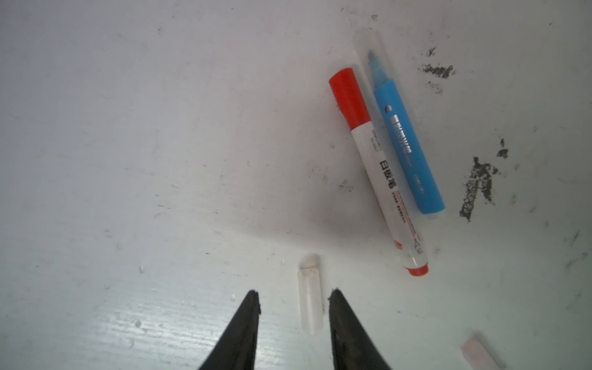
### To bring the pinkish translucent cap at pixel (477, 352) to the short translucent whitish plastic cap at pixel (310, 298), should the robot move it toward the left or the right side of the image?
left

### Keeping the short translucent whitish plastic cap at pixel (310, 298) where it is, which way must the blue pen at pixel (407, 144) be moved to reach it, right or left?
left

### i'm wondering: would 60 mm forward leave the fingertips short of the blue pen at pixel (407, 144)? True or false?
true

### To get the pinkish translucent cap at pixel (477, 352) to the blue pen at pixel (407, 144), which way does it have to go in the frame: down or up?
up

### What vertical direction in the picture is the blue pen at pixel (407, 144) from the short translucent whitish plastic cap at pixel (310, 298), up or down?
up

